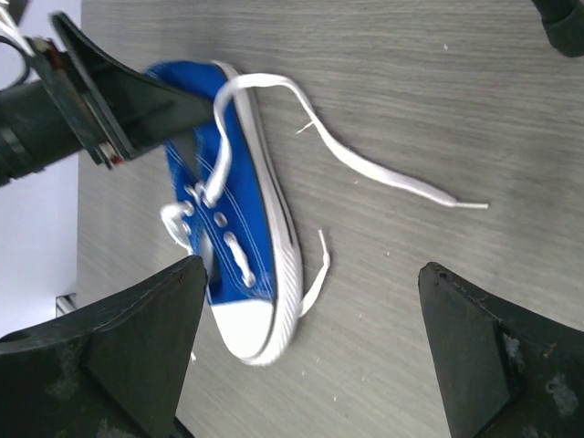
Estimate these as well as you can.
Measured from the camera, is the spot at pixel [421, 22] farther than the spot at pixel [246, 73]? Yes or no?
No.

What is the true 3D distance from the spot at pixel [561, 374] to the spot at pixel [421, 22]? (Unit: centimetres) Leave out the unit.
22.7

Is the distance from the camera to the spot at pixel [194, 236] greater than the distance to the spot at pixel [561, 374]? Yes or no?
Yes.

